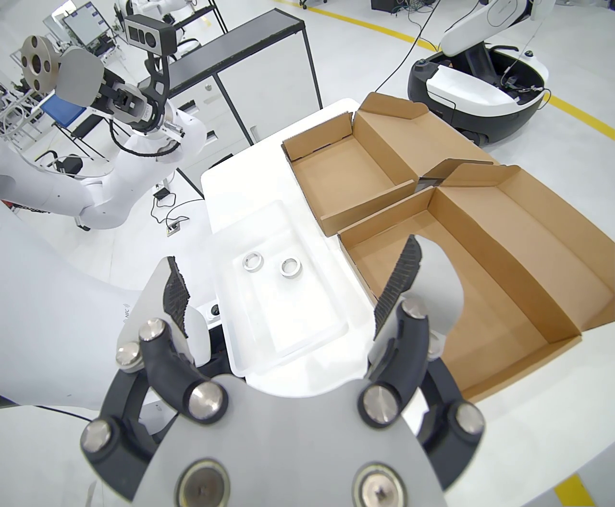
Q: Camera distance of pixel (65, 459)?
[a] 1.79 m
[b] 1.20 m
[c] 2.67 m
[d] 3.98 m
A: [b] 1.20 m
Q: Nearer to camera: pixel (458, 57), or pixel (393, 175)?
[a] pixel (458, 57)
[b] pixel (393, 175)
A: [b] pixel (393, 175)
Q: distance from camera to pixel (374, 59)?
[a] 1.36 m
[b] 0.83 m
[c] 3.68 m
[d] 2.24 m
A: [d] 2.24 m
Q: What's the distance from my viewpoint to pixel (146, 243)?
[a] 1.29 m
[b] 1.88 m
A: [b] 1.88 m
